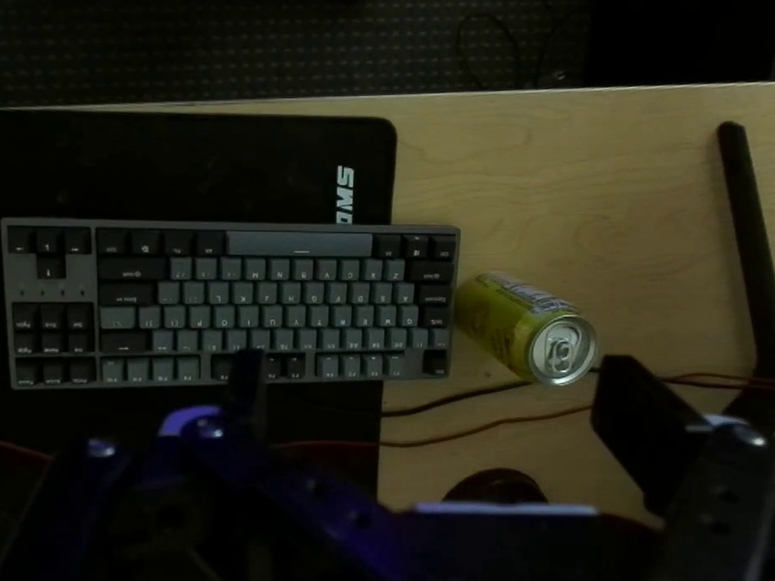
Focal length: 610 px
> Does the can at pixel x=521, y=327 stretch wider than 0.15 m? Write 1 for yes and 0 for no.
0
